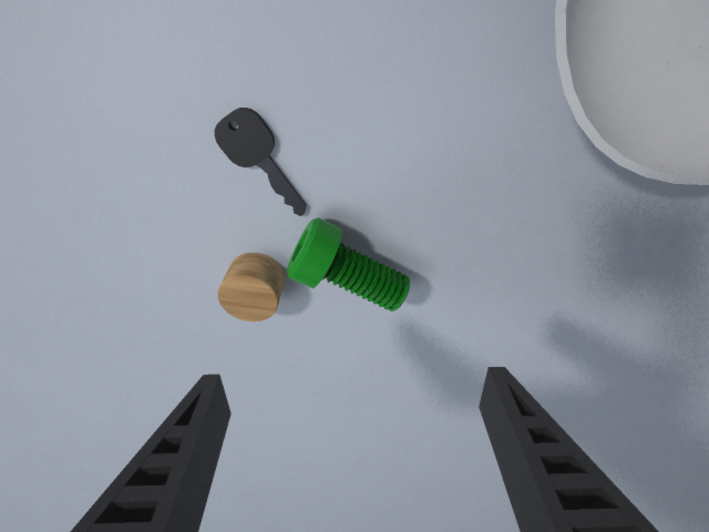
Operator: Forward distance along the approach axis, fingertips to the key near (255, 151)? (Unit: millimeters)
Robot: 90 millimeters
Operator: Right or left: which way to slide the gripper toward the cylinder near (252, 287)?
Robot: Left
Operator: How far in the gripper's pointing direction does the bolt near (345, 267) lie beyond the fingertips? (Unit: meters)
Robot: 0.071 meters
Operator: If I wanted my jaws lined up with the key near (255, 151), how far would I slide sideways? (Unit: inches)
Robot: Left 1.6 inches
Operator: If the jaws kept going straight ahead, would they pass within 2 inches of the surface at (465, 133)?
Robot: No
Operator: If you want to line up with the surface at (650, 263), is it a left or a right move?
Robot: Right
